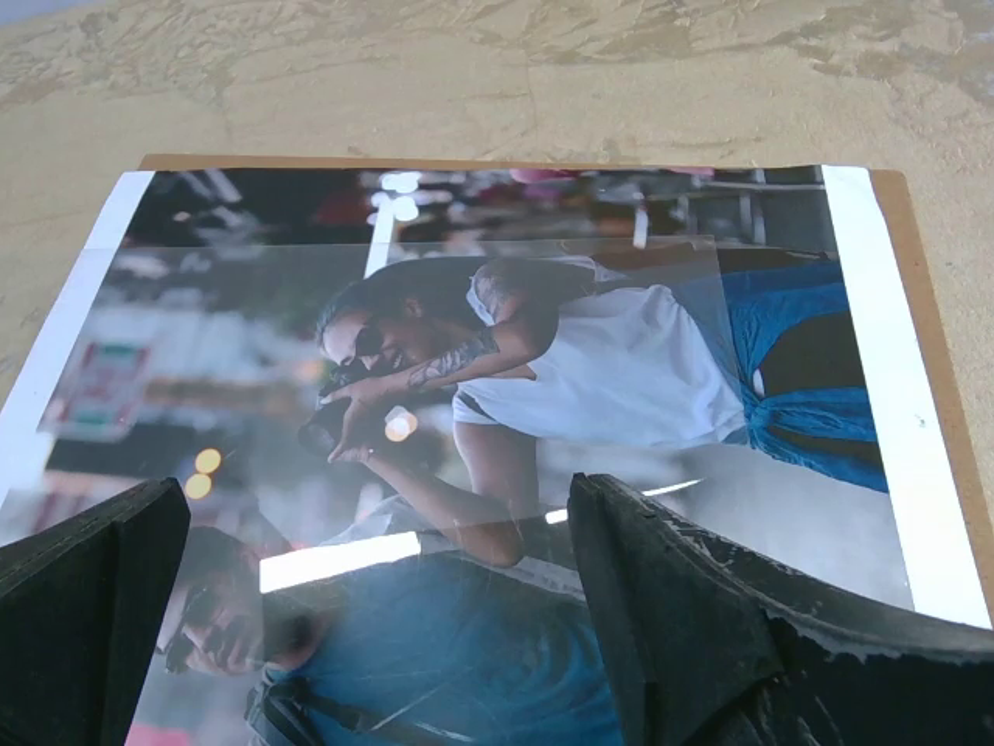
To grab the thin brown backing board at (890,182), do I steer left or right?
right
Depth estimate for the thin brown backing board at (890,182), please. (in centimeters) Just the number.
23.5
